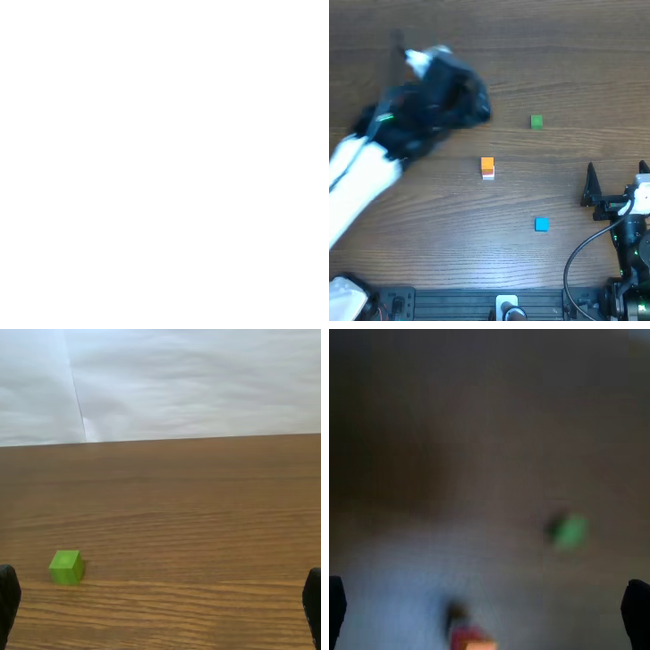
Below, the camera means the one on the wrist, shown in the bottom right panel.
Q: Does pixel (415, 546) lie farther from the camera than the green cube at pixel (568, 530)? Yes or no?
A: no
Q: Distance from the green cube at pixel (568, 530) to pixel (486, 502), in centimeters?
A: About 12.7 cm.
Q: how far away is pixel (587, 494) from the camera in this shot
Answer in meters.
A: Pixel (587, 494) sits about 0.434 m away.
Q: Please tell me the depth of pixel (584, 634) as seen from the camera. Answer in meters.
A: Maybe 0.382 m.
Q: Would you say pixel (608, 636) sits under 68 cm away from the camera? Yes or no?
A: yes
